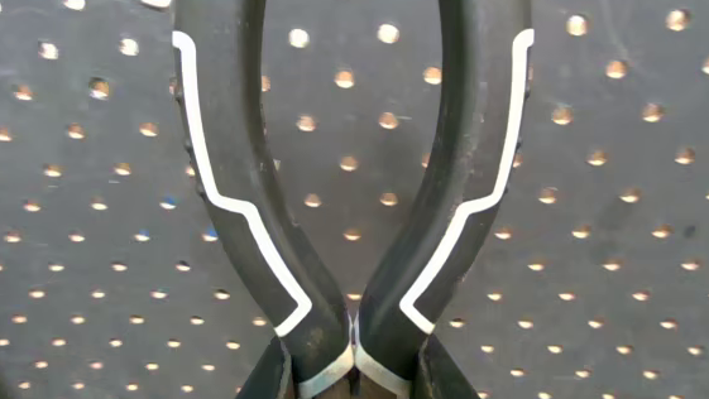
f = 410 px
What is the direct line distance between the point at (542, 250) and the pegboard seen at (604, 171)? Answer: Approximately 3.2 centimeters
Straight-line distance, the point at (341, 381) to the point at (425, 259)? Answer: Approximately 3.1 centimeters
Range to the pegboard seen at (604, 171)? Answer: Approximately 12.8 centimeters
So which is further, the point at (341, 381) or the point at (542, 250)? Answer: The point at (542, 250)
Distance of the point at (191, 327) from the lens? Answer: Approximately 16.4 centimeters
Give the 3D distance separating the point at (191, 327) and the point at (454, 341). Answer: Approximately 10.6 centimeters
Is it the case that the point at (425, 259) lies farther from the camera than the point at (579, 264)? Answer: No
